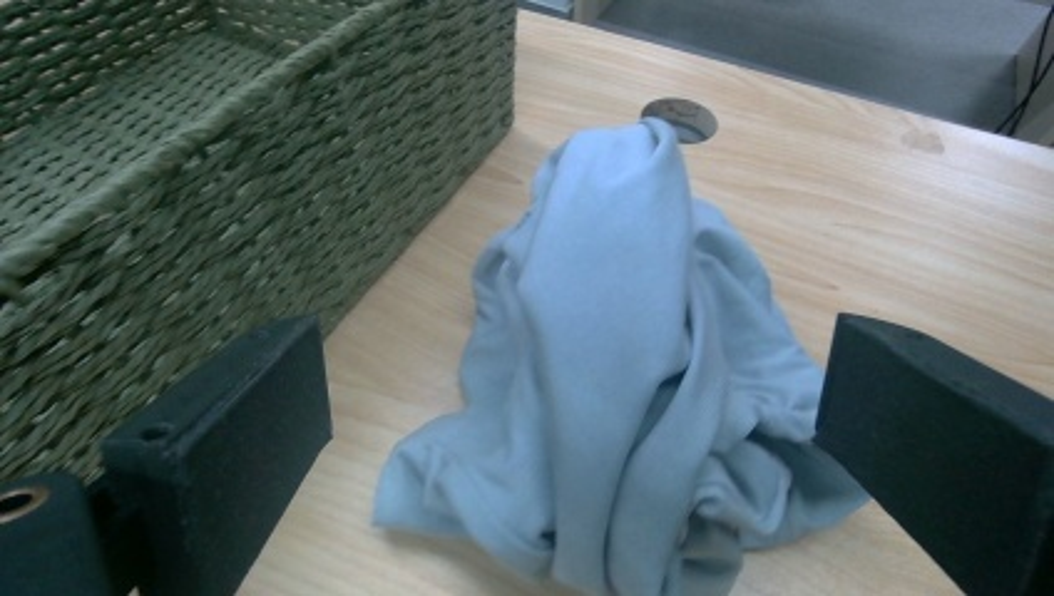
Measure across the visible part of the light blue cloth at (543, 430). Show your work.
True span ≈ 16.0 cm
Edges: (391, 526), (769, 288)
Apparent span = sqrt((769 - 391)^2 + (526 - 288)^2) = 447 px
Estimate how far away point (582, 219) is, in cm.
15.5
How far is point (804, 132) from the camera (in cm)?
34.7
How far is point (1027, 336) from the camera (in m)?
0.256
